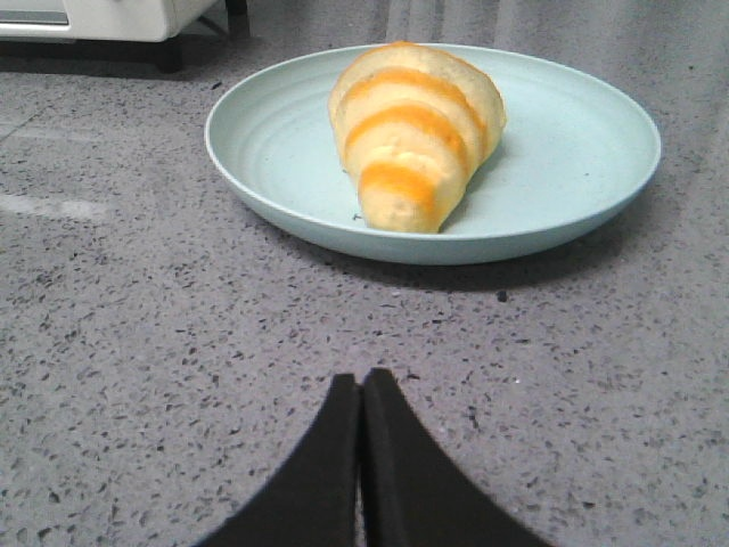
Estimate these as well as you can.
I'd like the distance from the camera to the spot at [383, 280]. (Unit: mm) 210
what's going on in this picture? a croissant-shaped pastry sits on a pale blue plate on a speckled grey countertop, with dark gripper jaws at the bottom edge and part of a white object at the top left.
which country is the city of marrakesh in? marrakesh is in morocco.
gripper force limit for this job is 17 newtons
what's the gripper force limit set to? 17 newtons
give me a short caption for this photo toy-like croissant on a pale blue plate
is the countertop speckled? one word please yes
